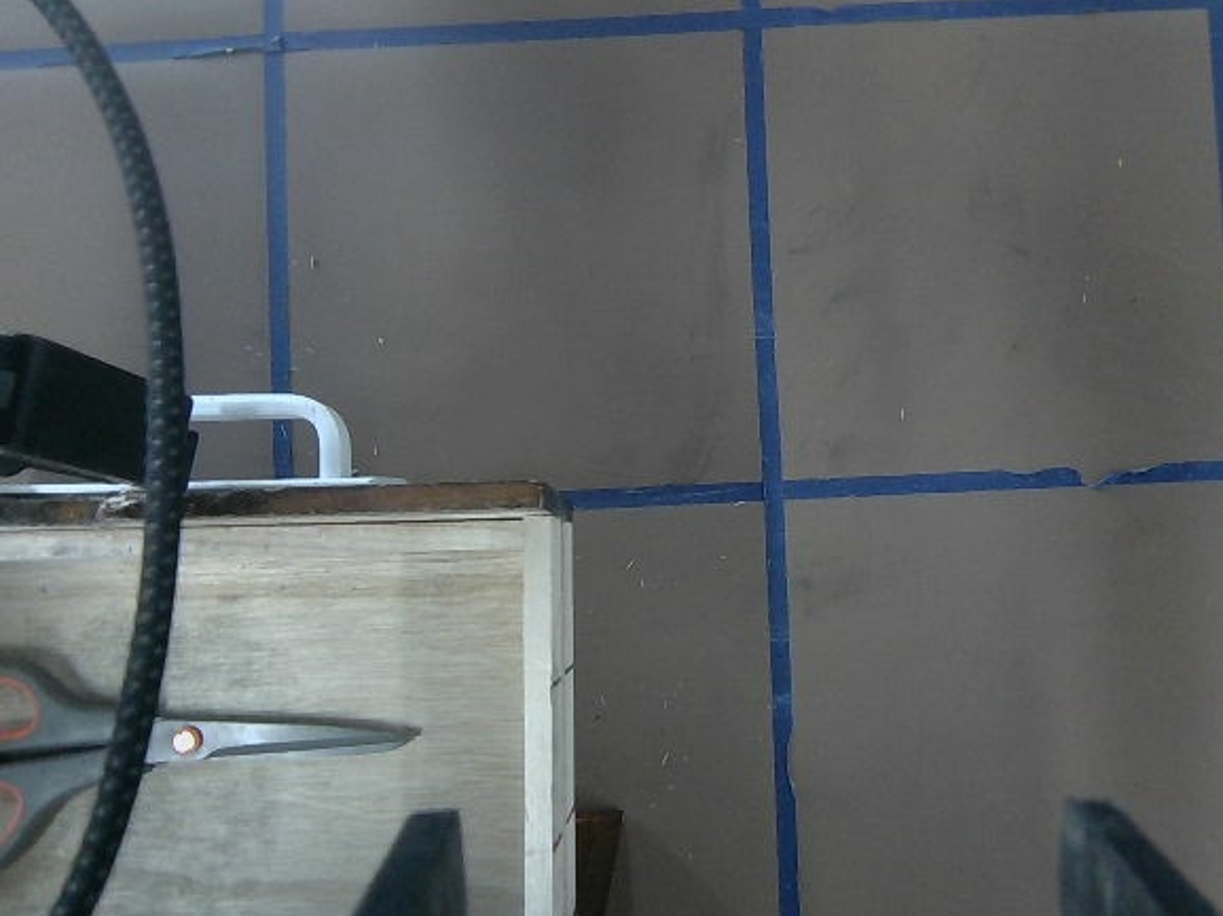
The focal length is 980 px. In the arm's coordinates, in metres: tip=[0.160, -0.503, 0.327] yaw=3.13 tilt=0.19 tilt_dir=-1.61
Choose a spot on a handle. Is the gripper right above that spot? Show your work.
Handle: pixel (39, 783)
Spot straight below the gripper: (710, 650)
Offset right in the image ≈ -0.248 m
Offset up in the image ≈ -0.032 m
Image right, in the arm's axes = (cos(yaw), sin(yaw)) = (cos(3.13), sin(3.13)) = (-1.000, 0.012)
Image up, in the arm's axes = (-sin(yaw), cos(yaw)) = (-0.012, -1.000)
Move = offset right × image right + offset up × image up = -0.248 × (-1.000, 0.012) + (-0.032) × (-0.012, -1.000) = (0.248, 0.029) m
Goal = tip + move = (0.160, -0.503) + (0.248, 0.029) = (0.408, -0.474) m
Distance to move = √(0.248² + 0.029²) = 0.250 m
Lined up (within 0.02 m)? 0.250 ≥ 0.02, so no
